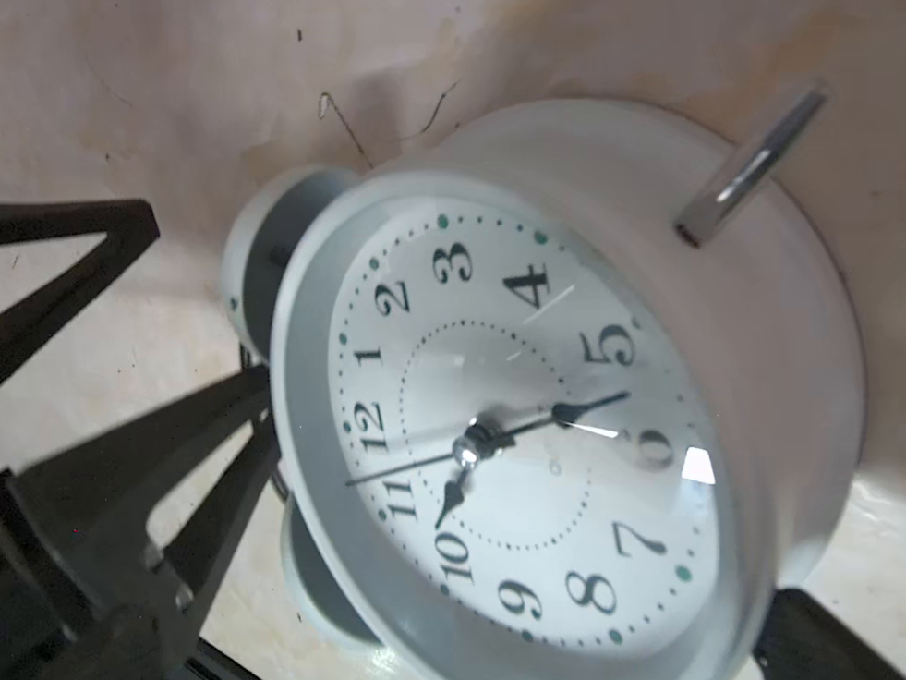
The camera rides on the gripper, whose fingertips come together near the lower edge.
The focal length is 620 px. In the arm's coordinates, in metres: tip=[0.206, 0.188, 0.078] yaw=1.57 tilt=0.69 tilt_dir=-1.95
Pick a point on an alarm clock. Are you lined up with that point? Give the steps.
Alarm clock: pixel (567, 380)
Where the gripper would land if lowered straight down: (543, 555)
Error right in the image ≈ 0.005 m
Error up in the image ≈ 0.033 m
Image right, in the arm's axes = (cos(yaw), sin(yaw)) = (cos(1.57), sin(1.57)) = (0.001, 1.000)
Image up, in the arm's axes = (-sin(yaw), cos(yaw)) = (-1.000, 0.001)
Move = error right · image right + error up · image up = 0.005 · (0.001, 1.000) + 0.033 · (-1.000, 0.001) = (-0.033, 0.005) m
Target = tip + move = (0.206, 0.188) + (-0.033, 0.005) = (0.173, 0.193) m
Distance to move = √((-0.033)² + 0.005²) = 0.033 m
Lined up (within 0.02 m)? 0.033 ≥ 0.02, so no
